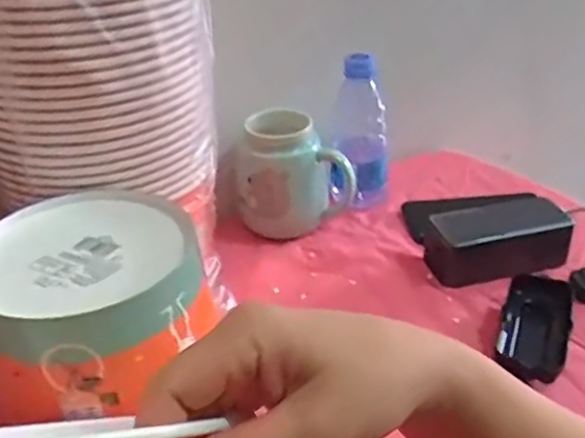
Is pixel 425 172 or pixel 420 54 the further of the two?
pixel 420 54

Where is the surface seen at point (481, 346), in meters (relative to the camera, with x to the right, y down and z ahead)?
(0.152, 0.103, 0.519)

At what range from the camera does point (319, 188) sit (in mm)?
661

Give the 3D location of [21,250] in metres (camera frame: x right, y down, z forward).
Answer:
(-0.160, 0.018, 0.393)

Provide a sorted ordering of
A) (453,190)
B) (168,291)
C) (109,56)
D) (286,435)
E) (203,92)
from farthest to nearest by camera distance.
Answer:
(453,190), (203,92), (109,56), (168,291), (286,435)

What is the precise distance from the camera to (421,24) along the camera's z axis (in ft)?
3.746

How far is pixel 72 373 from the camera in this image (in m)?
0.347

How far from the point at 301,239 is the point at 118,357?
1.054 ft

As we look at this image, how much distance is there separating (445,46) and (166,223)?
0.818 metres

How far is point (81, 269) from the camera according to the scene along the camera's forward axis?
1.255 ft

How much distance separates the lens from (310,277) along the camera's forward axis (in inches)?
24.06

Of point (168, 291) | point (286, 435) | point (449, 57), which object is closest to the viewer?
point (286, 435)

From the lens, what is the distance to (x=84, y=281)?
37.3 centimetres

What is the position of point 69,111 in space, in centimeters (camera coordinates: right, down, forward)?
(-14.2, -6.9, 41.8)

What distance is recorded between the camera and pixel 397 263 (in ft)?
2.033

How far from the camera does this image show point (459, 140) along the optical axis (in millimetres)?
1181

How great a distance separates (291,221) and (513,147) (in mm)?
579

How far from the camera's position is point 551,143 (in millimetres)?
1004

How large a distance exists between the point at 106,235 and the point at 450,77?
84.2 centimetres

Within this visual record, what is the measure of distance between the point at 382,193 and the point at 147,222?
14.13 inches

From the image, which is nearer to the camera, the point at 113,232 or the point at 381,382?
the point at 381,382

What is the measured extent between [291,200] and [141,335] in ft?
1.039
